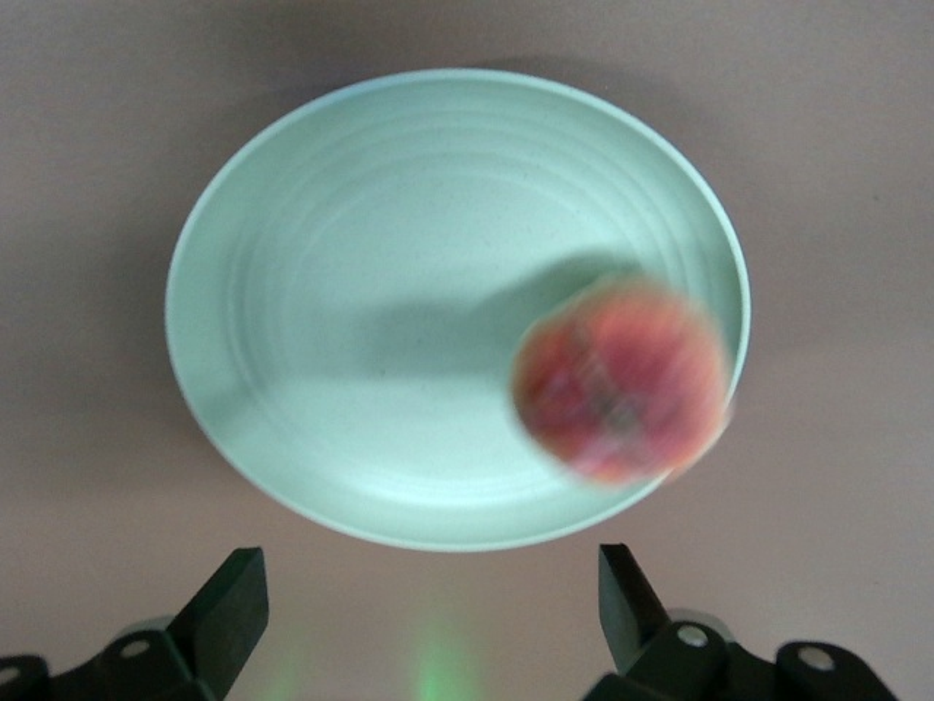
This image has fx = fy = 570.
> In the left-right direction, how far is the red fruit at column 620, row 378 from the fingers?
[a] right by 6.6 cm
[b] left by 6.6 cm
[a]
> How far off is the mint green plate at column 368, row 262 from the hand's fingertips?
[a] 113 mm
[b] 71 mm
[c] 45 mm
[a]
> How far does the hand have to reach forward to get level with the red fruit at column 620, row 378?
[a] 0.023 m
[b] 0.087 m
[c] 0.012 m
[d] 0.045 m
[d]
